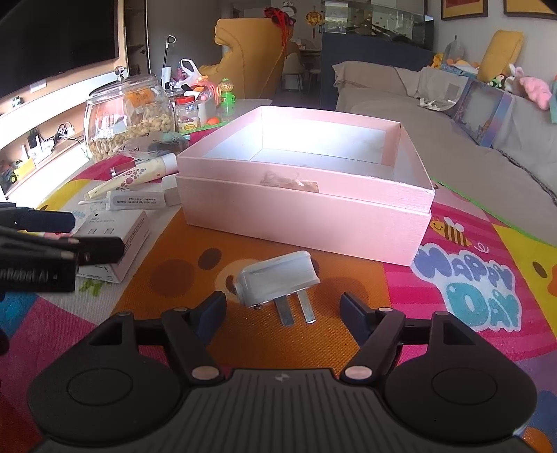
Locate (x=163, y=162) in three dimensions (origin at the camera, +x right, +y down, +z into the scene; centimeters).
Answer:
(-14.9, -9.1, 29.3)

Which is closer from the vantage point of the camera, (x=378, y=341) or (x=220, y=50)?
(x=378, y=341)

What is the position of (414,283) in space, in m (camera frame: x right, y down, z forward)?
(0.100, 0.036, 0.175)

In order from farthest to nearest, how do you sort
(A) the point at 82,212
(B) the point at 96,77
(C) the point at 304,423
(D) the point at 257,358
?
(B) the point at 96,77 → (A) the point at 82,212 → (D) the point at 257,358 → (C) the point at 304,423

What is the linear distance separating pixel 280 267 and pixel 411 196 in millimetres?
99

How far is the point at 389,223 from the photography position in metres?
0.171

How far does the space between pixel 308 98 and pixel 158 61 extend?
6.713 feet

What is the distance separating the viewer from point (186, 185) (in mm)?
200

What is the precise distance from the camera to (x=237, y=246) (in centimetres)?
20.9

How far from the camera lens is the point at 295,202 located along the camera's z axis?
0.183 m

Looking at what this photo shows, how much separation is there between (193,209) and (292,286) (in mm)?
131

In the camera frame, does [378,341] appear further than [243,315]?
No

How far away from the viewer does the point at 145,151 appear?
0.302 meters

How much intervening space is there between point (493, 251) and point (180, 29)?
4077 mm

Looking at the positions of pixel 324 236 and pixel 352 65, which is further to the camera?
pixel 352 65

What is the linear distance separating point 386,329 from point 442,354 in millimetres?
23

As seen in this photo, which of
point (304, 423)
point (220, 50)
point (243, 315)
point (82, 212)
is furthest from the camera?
point (220, 50)

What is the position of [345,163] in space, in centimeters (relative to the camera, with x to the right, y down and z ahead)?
(8.4, -9.5, 32.8)

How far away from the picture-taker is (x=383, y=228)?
17.5 cm

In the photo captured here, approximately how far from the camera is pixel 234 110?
1.095 meters

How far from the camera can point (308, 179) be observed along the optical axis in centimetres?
17.1

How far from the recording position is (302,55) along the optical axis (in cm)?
327.2

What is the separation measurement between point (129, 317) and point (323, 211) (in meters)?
0.141
